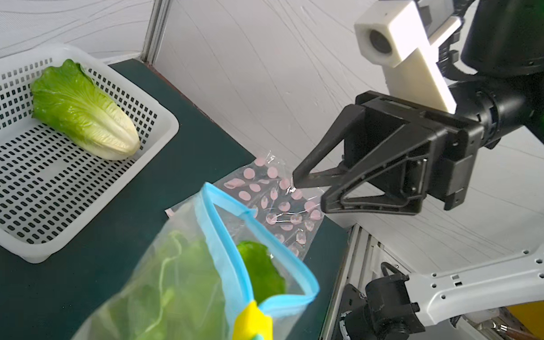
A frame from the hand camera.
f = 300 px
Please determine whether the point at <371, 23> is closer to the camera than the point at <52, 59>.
yep
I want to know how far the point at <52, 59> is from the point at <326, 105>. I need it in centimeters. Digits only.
57.0
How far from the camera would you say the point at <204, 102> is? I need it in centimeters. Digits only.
86.5
